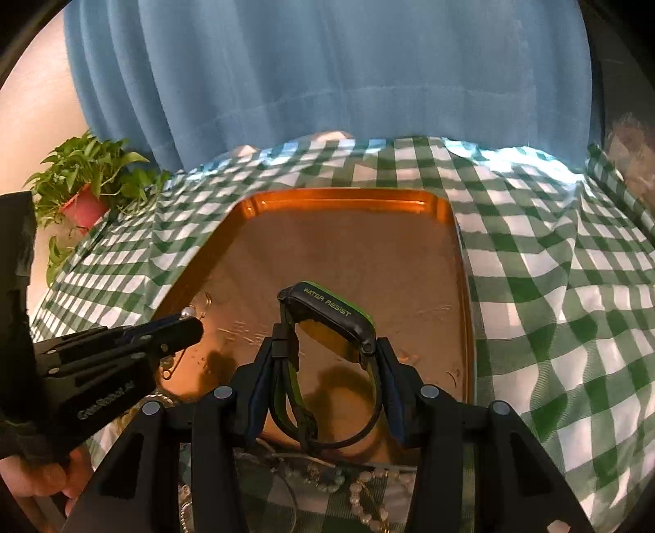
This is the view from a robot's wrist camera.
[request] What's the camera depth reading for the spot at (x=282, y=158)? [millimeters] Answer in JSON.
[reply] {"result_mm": 448}
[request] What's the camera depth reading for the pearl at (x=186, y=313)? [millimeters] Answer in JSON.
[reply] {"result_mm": 157}
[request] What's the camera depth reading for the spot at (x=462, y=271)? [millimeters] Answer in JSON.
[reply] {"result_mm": 165}
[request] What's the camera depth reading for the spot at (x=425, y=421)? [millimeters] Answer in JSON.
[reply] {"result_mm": 62}
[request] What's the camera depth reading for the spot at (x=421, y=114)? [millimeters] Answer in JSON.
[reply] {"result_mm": 316}
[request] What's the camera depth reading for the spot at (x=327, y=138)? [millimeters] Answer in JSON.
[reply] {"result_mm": 459}
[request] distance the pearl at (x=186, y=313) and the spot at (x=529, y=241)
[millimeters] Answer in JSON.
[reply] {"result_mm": 303}
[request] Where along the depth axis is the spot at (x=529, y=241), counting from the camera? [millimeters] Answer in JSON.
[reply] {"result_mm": 185}
